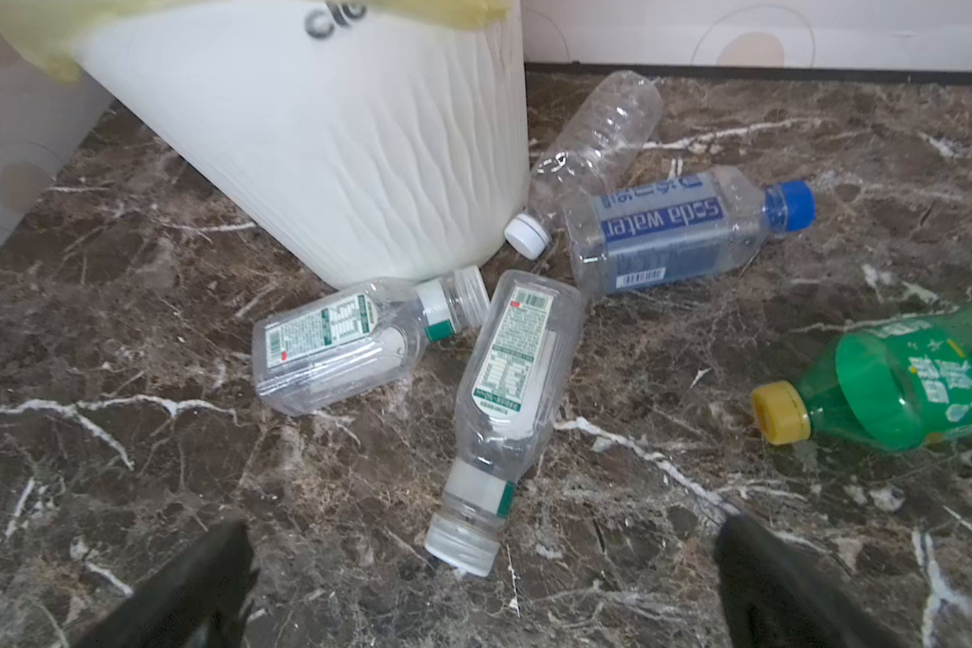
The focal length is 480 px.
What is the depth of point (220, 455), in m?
0.357
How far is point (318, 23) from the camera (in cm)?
18.2
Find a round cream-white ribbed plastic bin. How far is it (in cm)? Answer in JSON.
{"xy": [317, 141], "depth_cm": 22.8}
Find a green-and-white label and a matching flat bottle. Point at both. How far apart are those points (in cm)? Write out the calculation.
Green-and-white label: pixel (512, 381), depth: about 27.9 cm
Matching flat bottle: pixel (332, 342), depth: about 31.3 cm
Gap in the image plane: about 11.5 cm
Depth gap = 31.3 - 27.9 = 3.4 cm
Total distance = sqrt(gap in the image plane^2 + depth gap^2) = sqrt(11.5^2 + 3.4^2) = 12.0 cm
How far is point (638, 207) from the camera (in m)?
0.321
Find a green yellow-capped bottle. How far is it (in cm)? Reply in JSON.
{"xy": [945, 381], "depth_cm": 23.7}
